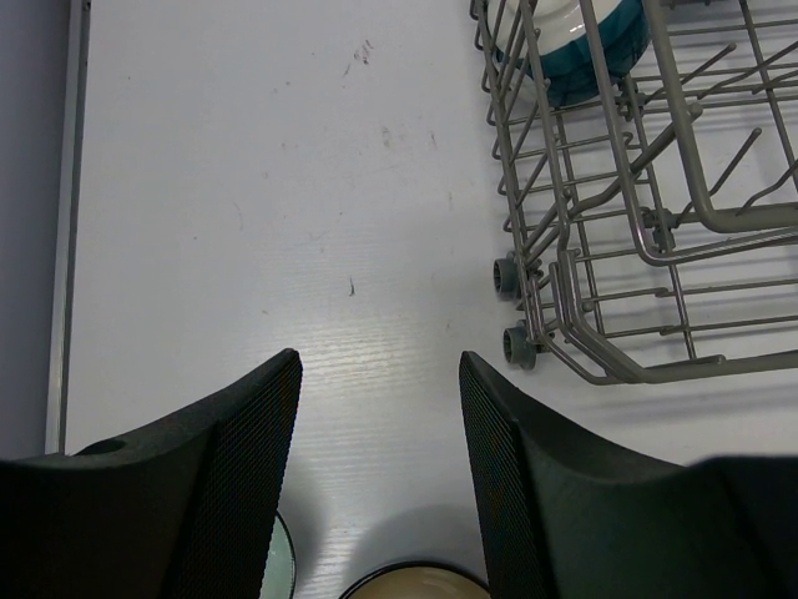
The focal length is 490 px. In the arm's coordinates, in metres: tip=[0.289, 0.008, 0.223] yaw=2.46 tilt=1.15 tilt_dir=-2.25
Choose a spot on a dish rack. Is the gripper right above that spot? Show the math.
Dish rack: pixel (650, 315)
Where the gripper would land: (392, 405)
Gap right in the picture: about 0.195 m
Gap up in the picture: about 0.069 m
Picture right, in the arm's axes = (cos(yaw), sin(yaw)) = (cos(2.46), sin(2.46)) = (-0.777, 0.630)
Picture up, in the arm's axes = (-sin(yaw), cos(yaw)) = (-0.630, -0.777)
Move = gap right * picture right + gap up * picture up = 0.195 * (-0.777, 0.630) + 0.069 * (-0.630, -0.777) = (-0.195, 0.069) m
Goal = tip + move = (0.289, 0.008) + (-0.195, 0.069) = (0.094, 0.077) m
Length of the move = sqrt((-0.195)^2 + 0.069^2) = 0.207 m
Lined up (within 0.02 m)? 0.207 >= 0.02, so no
